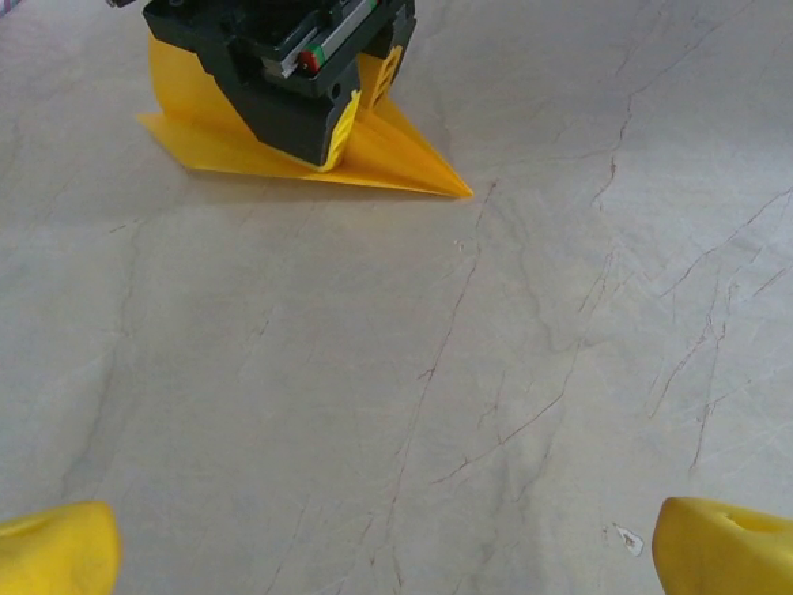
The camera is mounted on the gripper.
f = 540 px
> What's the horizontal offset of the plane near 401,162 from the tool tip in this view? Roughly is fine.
Maybe 0.01 m right.
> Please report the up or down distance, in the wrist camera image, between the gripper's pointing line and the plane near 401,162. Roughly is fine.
You need 0.03 m up.
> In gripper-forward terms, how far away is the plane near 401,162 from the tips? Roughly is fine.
0.19 m or so.
